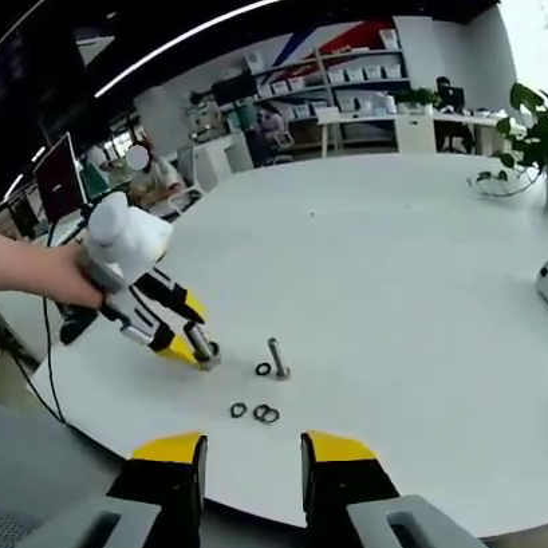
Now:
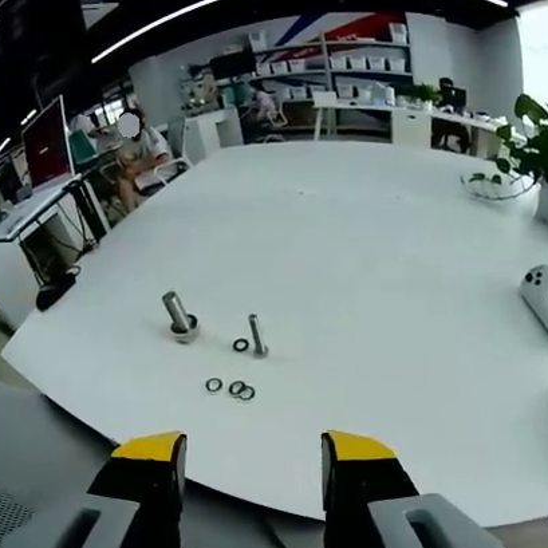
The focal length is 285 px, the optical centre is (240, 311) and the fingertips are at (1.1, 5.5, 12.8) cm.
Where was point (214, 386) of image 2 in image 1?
[239, 410]
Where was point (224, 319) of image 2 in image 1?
[245, 344]
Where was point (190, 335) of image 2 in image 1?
[213, 362]
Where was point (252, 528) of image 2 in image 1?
out of view
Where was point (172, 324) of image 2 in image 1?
[194, 353]
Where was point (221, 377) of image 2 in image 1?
[245, 401]
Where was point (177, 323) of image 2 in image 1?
[199, 351]
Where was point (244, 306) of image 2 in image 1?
[265, 328]
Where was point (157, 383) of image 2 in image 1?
[182, 411]
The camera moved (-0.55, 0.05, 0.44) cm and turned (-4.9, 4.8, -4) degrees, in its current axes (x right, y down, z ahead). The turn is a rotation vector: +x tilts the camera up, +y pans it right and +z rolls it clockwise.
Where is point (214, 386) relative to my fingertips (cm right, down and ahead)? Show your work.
In image 1: (239, 410)
Lens distortion: small
Corrected for the turn = (239, 410) rotated by (4.9, -4.8, 4) degrees = (209, 383)
Disparity in x = 209 − 214 = -5 px, too small to triangulate
Estimated depth ≈ 30.2 cm
Right of the camera ≈ -2.8 cm
Down from the camera ≈ 8.1 cm
Offset = (right, down, depth) − fingertips = (-2.8, 8.1, 30.2) − (1.1, 5.5, 12.8) = (-3.9, 2.6, 17.4) cm
Is that point where the fingertips would close? no
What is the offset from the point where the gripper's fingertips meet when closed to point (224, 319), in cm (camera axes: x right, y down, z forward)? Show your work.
In image 1: (245, 344)
Lens distortion: small
Corrected for the turn = (245, 344) rotated by (4.9, -4.8, 4) degrees = (220, 319)
Disparity in x = 220 − 224 = -4 px, too small to triangulate
Estimated depth ≈ 37.2 cm
Right of the camera = (x − centre x) × depth ÷ focal length = (224 − 240) × 37.2 ÷ 285 = -2.1 cm
Down from the camera = (y − centre y) × depth ÷ focal length = (319 − 311) × 37.2 ÷ 285 = 1.0 cm
Offset = (right, down, depth) − fingertips = (-2.1, 1.0, 37.2) − (1.1, 5.5, 12.8) = (-3.2, -4.5, 24.4) cm
Is that point where the fingertips would close? no
